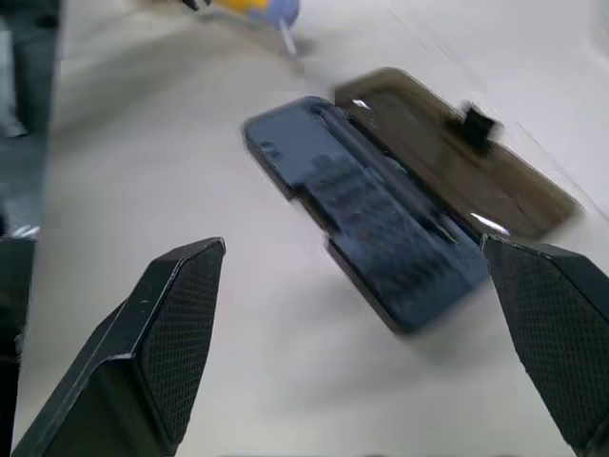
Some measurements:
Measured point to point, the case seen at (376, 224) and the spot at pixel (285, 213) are 0.063 m apart.
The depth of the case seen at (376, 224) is 0.254 m.
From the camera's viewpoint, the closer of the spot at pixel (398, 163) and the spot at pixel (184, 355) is the spot at pixel (184, 355).
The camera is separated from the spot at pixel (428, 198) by 0.269 m.
